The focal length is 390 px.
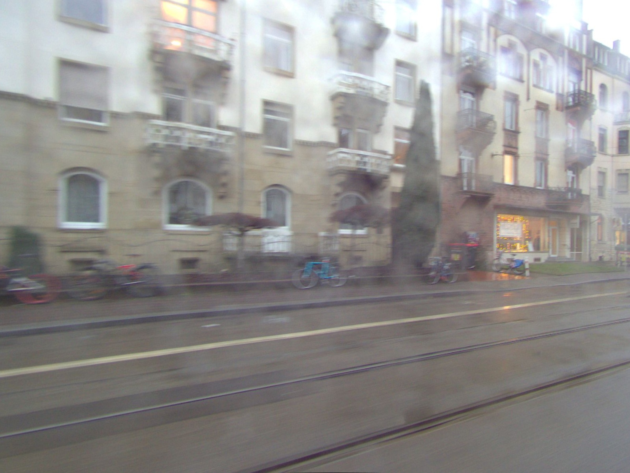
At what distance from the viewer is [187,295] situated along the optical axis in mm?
9599

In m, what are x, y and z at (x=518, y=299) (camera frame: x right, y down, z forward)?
(5.37, 1.59, 9.92)

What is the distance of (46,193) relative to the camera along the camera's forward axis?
45.5 feet

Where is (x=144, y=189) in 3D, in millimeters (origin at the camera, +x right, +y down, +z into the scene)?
(-6331, -1681, 14838)

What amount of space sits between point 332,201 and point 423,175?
5283mm

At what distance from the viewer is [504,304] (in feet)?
30.6

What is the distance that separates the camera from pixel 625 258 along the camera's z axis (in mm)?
26436

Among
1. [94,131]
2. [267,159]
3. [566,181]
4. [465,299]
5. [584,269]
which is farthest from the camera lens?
[566,181]

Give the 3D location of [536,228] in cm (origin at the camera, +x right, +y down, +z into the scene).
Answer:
(1786, -64, 3023)

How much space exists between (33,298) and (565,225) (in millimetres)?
31949

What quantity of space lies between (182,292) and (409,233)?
27.4 feet

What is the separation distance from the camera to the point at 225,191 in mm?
16248

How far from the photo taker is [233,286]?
1055cm

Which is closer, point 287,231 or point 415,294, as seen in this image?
point 415,294

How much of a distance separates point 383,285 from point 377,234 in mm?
8022

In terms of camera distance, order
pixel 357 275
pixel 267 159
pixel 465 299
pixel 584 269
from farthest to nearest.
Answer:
pixel 584 269 > pixel 267 159 > pixel 357 275 > pixel 465 299

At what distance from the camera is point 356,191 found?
63.9 ft

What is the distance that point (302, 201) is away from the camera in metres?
18.3

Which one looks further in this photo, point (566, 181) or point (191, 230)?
point (566, 181)

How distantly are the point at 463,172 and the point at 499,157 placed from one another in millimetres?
3292

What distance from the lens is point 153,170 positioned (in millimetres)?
14512

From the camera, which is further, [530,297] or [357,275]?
[357,275]

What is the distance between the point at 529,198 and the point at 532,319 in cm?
2207
